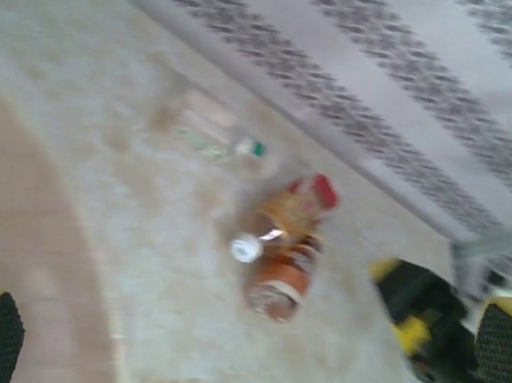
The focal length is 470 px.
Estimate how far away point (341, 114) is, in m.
0.757
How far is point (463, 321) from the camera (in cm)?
42.9
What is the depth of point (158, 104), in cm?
58.8
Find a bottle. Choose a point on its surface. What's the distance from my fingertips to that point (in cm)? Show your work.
Where the fingertips would meet: pixel (247, 316), depth: about 9.4 cm
Bottle: pixel (279, 290), depth: about 52.3 cm
Forward = object depth - fingertip depth = 52.3 - 9.4 = 42.9 cm
Right of the fingertips: about 3.9 cm
Down from the fingertips: about 12.7 cm
Straight-line distance = sqrt(forward^2 + right^2 + down^2) = sqrt(42.9^2 + 3.9^2 + 12.7^2) = 44.9 cm
